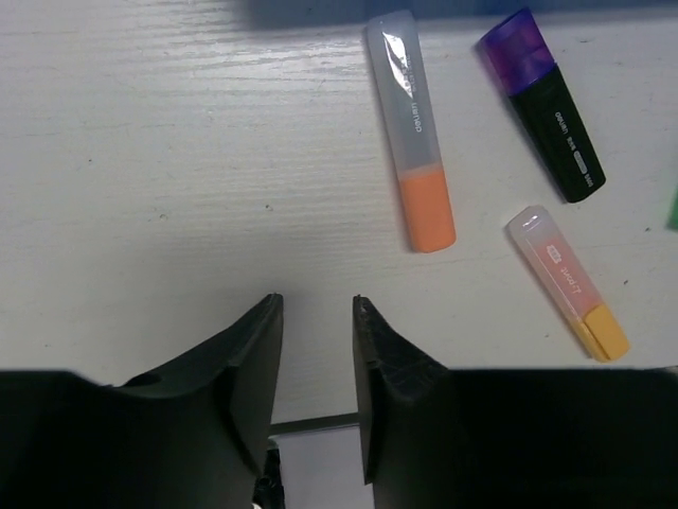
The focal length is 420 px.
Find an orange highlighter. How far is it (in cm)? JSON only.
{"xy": [392, 32], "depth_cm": 19.3}
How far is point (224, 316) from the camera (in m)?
0.233
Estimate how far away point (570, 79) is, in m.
0.223
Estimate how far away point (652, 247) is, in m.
0.258
